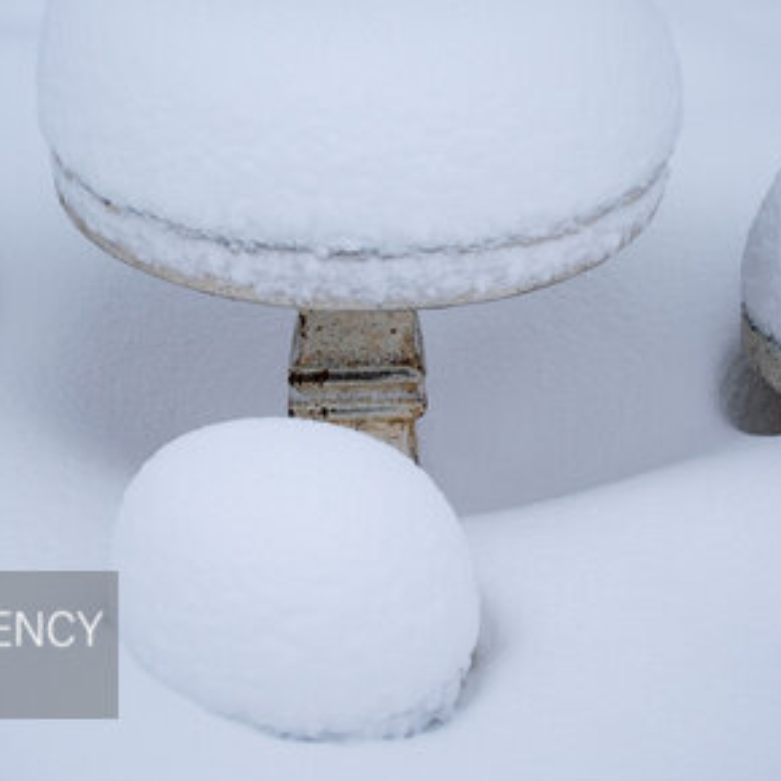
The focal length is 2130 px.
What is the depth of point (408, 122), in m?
2.858
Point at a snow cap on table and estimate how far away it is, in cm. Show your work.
Position in the image: (359, 76)
Edge pixels: (41, 60), (677, 92)
Span in pixels = √((677 − 41)² + (92 − 60)²) = 637 px
Physical span ≈ 87.7 cm
Distance from the camera = focal length × physical span / span in pixels = 2130 × 87.7 / 637 = 293.3 cm
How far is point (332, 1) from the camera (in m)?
2.966
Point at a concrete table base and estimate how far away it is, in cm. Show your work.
Position in the image: (362, 372)
Edge pixels: (294, 332), (424, 413)
Span in pixels = √((424 − 294)² + (413 − 332)²) = 153 px
Physical span ≈ 23.7 cm
Distance from the camera = focal length × physical span / span in pixels = 2130 × 23.7 / 153 = 329.9 cm
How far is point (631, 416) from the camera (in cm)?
360.9
